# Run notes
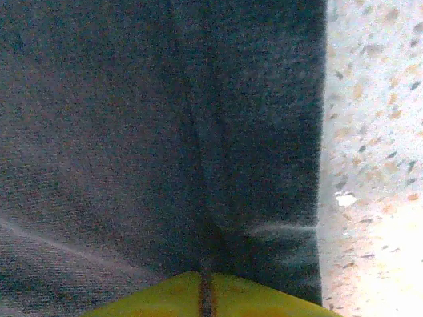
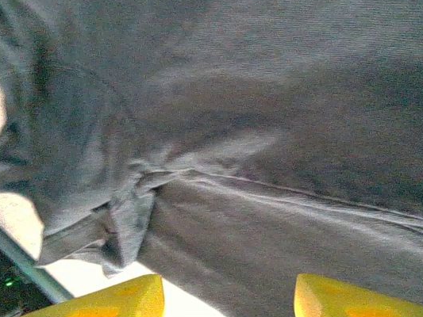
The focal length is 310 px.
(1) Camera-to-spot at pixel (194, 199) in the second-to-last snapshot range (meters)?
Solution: 0.088 metres
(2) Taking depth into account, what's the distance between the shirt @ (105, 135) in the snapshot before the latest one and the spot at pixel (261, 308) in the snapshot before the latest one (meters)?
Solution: 0.058 metres
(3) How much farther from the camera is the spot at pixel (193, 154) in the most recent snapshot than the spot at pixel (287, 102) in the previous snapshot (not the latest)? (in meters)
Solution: 0.134 metres
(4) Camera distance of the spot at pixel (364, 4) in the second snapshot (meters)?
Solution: 0.137 metres
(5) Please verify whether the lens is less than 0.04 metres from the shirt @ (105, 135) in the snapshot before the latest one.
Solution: No
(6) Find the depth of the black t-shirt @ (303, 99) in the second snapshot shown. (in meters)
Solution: 0.160 metres
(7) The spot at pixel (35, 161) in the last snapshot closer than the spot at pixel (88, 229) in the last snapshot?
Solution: No
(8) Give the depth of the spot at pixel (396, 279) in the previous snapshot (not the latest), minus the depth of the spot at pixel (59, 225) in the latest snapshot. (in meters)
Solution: -0.166 metres
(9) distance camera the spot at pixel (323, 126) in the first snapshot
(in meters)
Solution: 0.071 metres
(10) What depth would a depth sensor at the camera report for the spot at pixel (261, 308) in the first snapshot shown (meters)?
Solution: 0.069 metres
